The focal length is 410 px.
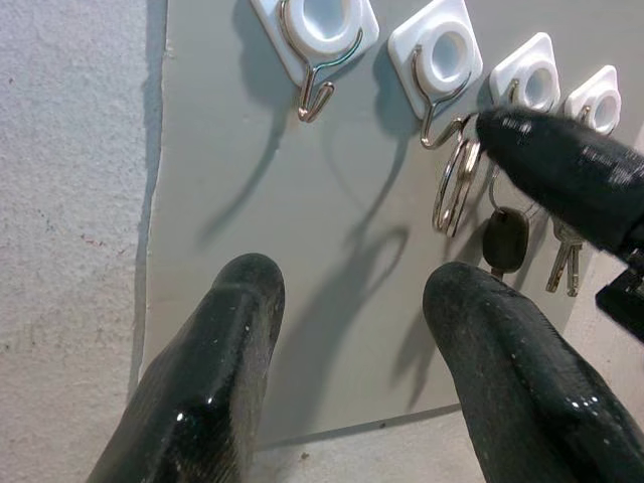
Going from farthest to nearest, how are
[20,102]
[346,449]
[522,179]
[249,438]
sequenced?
[346,449]
[522,179]
[20,102]
[249,438]

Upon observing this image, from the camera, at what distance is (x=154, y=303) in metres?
0.157

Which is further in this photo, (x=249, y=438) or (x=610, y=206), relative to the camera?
(x=610, y=206)

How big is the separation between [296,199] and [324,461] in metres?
0.154

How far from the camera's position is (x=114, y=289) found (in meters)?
0.150

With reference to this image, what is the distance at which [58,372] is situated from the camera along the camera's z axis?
15.1 cm

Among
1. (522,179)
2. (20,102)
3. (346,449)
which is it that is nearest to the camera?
(20,102)

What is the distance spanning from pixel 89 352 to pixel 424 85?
6.74 inches

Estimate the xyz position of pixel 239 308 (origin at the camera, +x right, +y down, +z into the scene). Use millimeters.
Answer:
(-15, 12, 72)

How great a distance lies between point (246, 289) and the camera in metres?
0.080

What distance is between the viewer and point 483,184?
0.209 metres

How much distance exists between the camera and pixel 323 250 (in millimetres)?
181

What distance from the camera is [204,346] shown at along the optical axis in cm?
6.3

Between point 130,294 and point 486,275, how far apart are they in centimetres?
12.6

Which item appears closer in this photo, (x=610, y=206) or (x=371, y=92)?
(x=610, y=206)

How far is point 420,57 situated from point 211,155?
92 mm

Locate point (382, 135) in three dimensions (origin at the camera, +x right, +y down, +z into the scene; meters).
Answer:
(0.025, -0.046, 0.176)

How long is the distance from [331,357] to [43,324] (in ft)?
0.400

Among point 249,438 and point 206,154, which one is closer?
point 249,438

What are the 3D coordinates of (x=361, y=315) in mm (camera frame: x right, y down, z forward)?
(18, 36, 203)

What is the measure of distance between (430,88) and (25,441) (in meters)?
0.212

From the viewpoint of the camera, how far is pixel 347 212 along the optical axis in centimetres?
18.1

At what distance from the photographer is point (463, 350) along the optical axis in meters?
0.083
